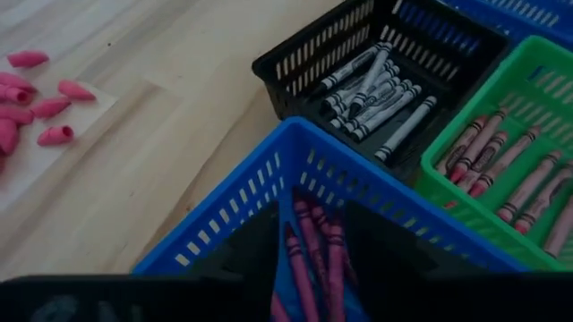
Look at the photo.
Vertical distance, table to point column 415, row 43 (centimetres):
2.1
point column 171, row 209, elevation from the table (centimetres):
0.0
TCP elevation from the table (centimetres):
7.9
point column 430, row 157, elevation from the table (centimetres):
5.8
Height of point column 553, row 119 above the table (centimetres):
2.0
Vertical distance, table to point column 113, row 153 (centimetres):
0.0
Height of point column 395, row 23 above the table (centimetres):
2.6
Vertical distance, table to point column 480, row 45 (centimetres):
4.3
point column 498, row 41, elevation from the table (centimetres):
5.2
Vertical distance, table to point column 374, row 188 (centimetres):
4.8
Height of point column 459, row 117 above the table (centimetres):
5.8
